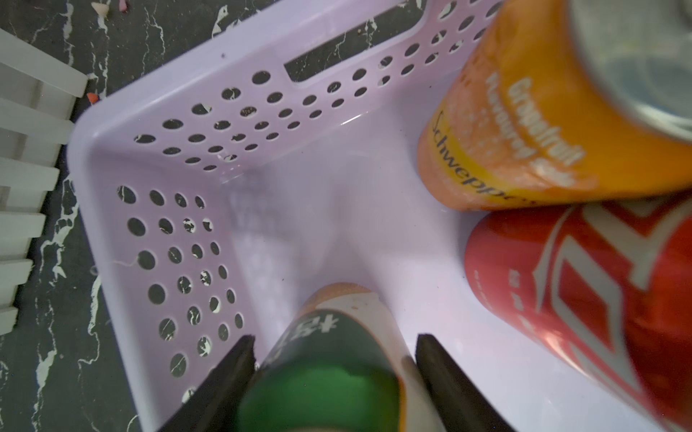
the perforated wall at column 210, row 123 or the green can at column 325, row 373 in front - The green can.
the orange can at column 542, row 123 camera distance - 5.7 cm.
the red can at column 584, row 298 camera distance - 6.5 cm.
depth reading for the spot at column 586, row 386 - 14.1 cm.
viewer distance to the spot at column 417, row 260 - 15.5 cm.
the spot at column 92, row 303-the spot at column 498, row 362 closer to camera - The spot at column 498, row 362.
